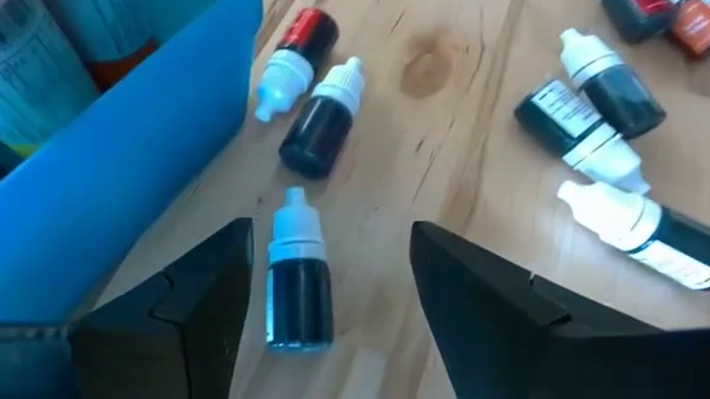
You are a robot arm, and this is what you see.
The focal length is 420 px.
To slide the white cap at pixel (341,87) horizontally in the image until it touches the dark food coloring bottle at pixel (670,242), which way does the white cap at pixel (341,87) move, left or right?
[a] left [b] right
=> b
To slide the dark food coloring bottle at pixel (670,242) away from the white cap at pixel (341,87), which way should I push it, right or left, from the camera's view?
[a] right [b] left
=> a
Which has less clearance from the photo's bottom edge, the white cap at pixel (341,87) or the dark food coloring bottle at pixel (670,242)?
[a] the white cap [b] the dark food coloring bottle
=> b
